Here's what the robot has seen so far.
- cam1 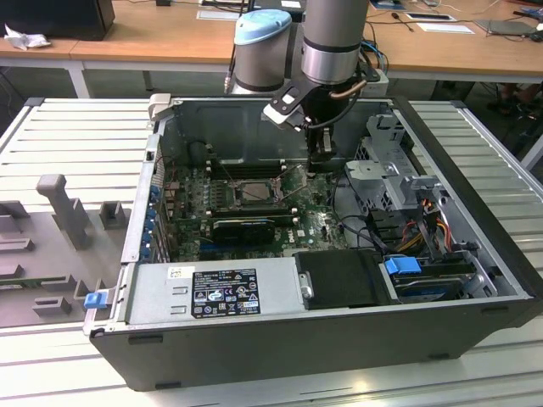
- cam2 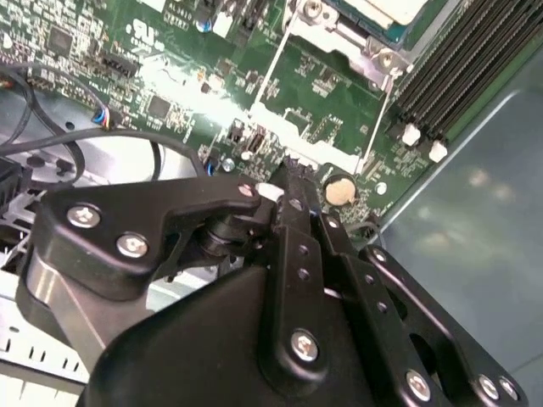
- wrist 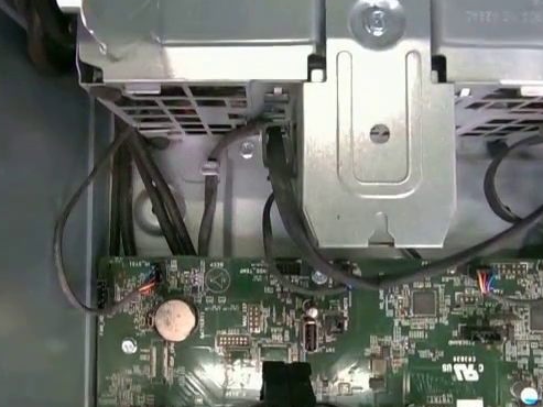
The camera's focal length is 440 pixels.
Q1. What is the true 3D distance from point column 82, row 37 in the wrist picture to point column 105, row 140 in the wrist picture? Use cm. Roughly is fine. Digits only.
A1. 8

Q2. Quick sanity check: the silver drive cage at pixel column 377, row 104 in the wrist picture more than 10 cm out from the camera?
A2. Yep.

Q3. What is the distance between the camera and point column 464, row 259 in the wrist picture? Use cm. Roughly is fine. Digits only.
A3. 21

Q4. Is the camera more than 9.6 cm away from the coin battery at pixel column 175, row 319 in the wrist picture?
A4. Yep.

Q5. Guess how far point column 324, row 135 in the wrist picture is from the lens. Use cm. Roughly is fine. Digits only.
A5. 14

